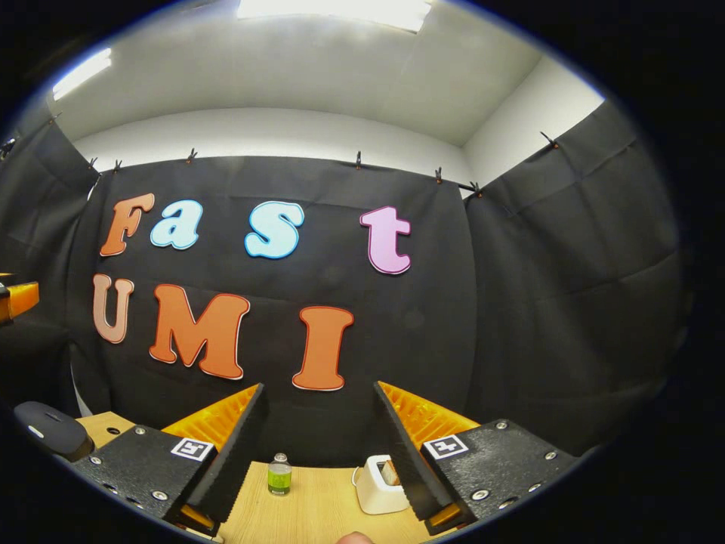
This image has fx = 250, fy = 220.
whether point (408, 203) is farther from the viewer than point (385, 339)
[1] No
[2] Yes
2
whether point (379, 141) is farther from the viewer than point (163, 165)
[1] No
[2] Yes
2
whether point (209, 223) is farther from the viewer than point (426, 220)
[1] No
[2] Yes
1
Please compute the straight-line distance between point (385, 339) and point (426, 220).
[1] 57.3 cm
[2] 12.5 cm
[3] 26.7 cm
1
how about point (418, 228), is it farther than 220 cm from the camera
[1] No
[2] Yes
1
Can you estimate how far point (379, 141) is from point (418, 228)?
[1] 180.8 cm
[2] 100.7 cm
1
